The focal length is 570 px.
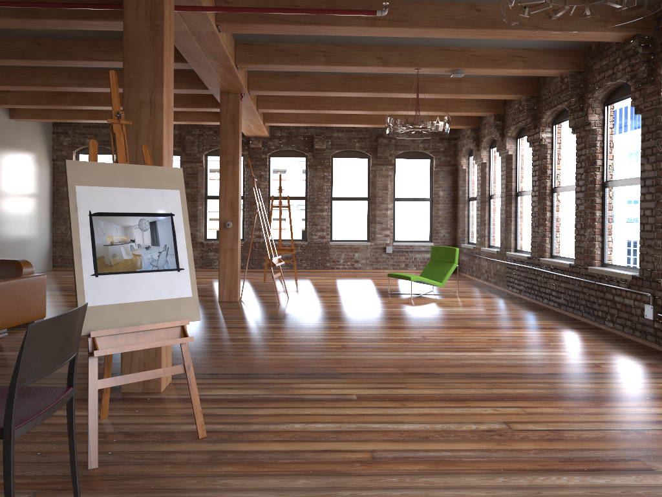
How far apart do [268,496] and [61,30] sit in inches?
236

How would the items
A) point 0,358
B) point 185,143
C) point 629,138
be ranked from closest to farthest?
point 0,358 < point 629,138 < point 185,143

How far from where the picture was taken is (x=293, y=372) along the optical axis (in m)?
4.66

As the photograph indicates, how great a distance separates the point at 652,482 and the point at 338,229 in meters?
10.9

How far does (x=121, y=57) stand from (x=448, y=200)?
28.0ft

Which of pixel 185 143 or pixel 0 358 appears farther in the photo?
pixel 185 143

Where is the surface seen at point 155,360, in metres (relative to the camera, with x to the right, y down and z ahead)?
(-1.25, 0.98, 4.08)

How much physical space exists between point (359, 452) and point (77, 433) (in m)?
1.64

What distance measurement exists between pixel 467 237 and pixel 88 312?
35.7 feet

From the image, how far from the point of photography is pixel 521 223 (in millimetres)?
9779

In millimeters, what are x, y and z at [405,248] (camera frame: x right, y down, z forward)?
(1753, 614, 13442)

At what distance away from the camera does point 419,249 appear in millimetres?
13426

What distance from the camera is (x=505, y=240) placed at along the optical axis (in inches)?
398

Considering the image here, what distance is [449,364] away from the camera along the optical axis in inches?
196

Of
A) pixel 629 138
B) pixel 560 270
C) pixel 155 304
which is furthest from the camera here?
pixel 560 270

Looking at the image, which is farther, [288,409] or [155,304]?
[288,409]

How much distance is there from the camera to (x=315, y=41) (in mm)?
6915

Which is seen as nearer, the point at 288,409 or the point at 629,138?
the point at 288,409

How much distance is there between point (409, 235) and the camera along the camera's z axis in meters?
13.6

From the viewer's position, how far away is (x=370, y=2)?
5582 millimetres

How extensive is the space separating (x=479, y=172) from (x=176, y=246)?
363 inches

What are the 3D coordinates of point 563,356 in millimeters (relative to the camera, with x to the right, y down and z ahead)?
(2144, 1243, 5284)

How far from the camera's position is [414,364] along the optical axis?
497 centimetres
